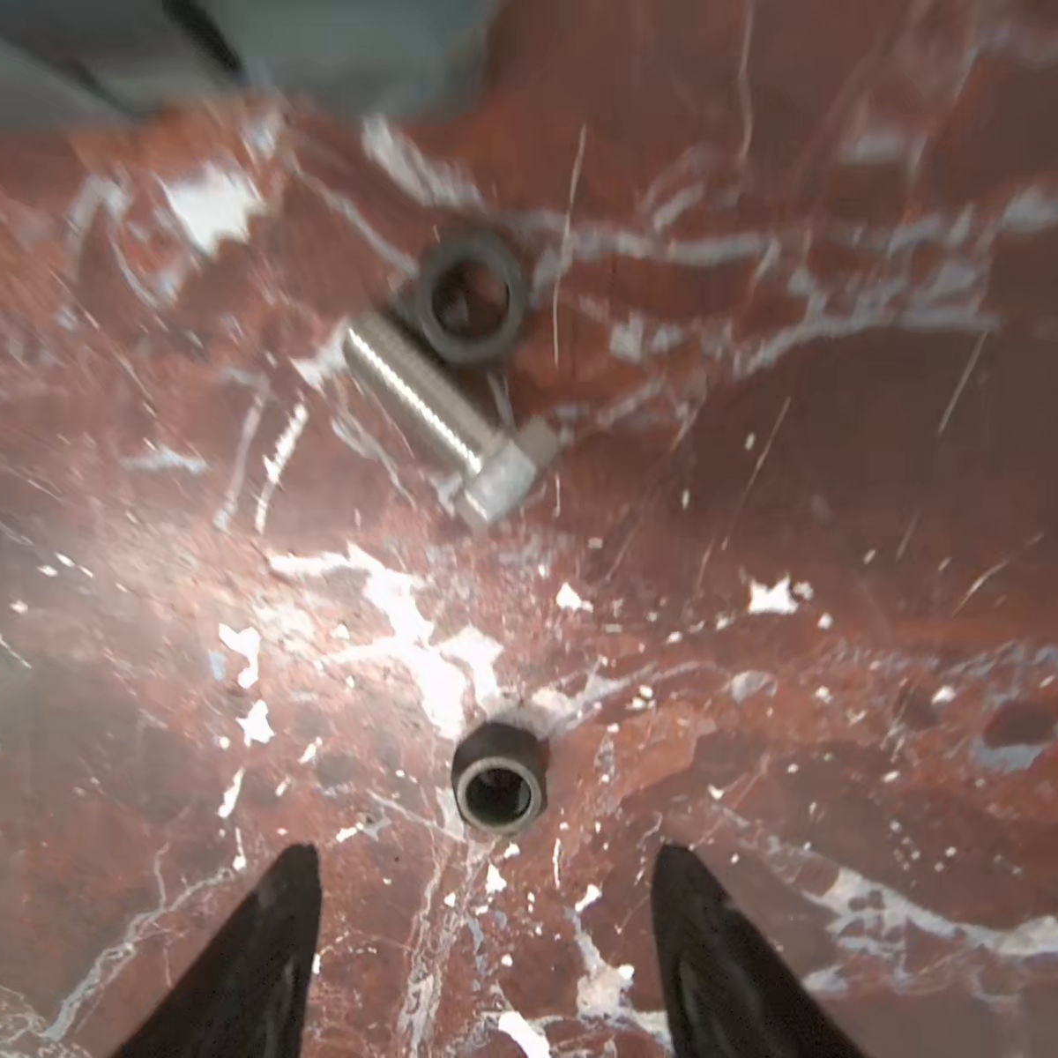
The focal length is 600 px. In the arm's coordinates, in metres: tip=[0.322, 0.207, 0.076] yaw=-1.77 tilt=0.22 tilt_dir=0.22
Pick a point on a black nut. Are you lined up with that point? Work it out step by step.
Black nut: at (503, 755)
Where the gripper would land: (495, 664)
Gap right in the image ≈ 0.003 m
Gap up in the image ≈ -0.018 m
Image right, in the arm's axes = (cos(yaw), sin(yaw)) = (cos(-1.77), sin(-1.77)) = (-0.198, -0.980)
Image up, in the arm's axes = (-sin(yaw), cos(yaw)) = (0.980, -0.198)
Move = gap right · image right + gap up · image up = 0.003 · (-0.198, -0.980) + (-0.018) · (0.980, -0.198) = (-0.018, 0.001) m
Target = tip + move = (0.322, 0.207) + (-0.018, 0.001) = (0.304, 0.208) m
Length of the move = √((-0.018)² + 0.001²) = 0.018 m
Lined up (within 0.02 m)? 0.018 < 0.02, so yes
